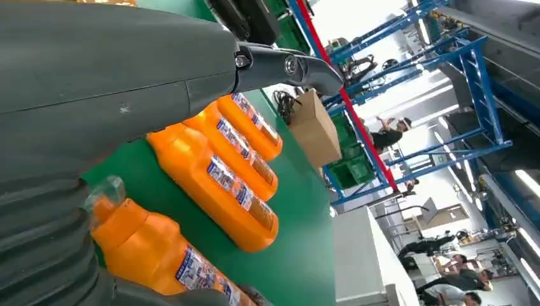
Point (130, 273) lies at roughly 9.5 inches from the camera.
